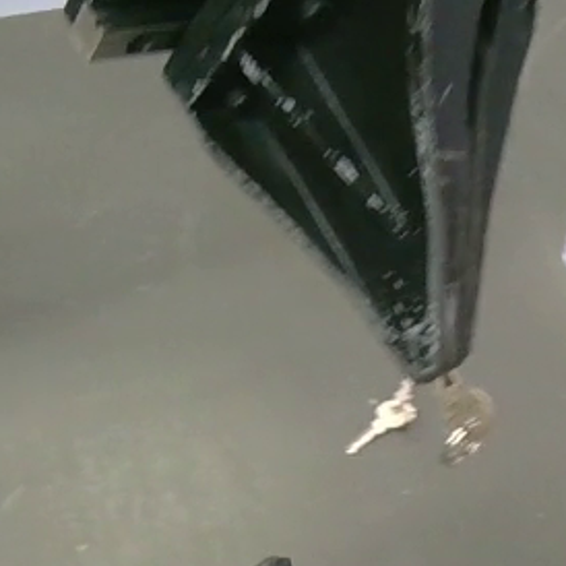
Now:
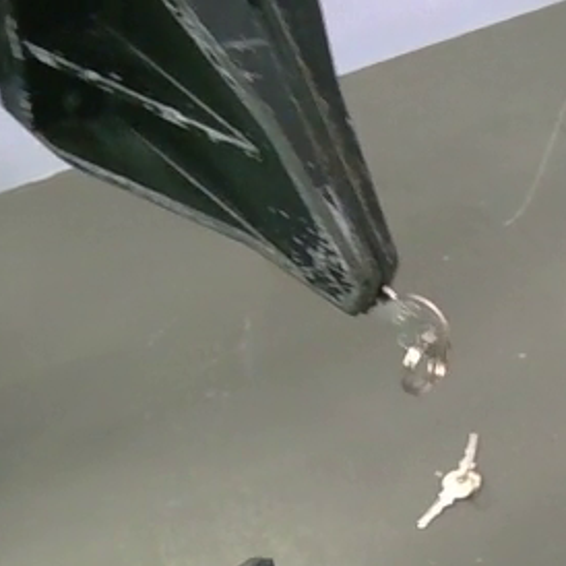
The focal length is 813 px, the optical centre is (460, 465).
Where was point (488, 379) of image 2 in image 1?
hidden
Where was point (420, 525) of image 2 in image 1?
[349, 451]
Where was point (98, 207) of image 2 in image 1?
[31, 66]
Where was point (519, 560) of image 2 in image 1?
[445, 497]
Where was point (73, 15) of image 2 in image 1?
moved
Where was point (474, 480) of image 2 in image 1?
[408, 412]
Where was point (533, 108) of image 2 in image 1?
hidden
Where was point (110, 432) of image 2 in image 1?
[29, 314]
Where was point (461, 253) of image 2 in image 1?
hidden
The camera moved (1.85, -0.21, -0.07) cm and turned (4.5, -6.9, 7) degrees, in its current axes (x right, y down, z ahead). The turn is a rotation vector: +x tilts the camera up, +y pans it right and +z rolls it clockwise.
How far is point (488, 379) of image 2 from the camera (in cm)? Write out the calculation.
In image 1: hidden, so can't triangulate
Depth: about 54.3 cm
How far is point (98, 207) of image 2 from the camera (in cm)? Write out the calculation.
In image 1: (31, 66)
Lens distortion: too large to triangulate
Depth: about 63.9 cm
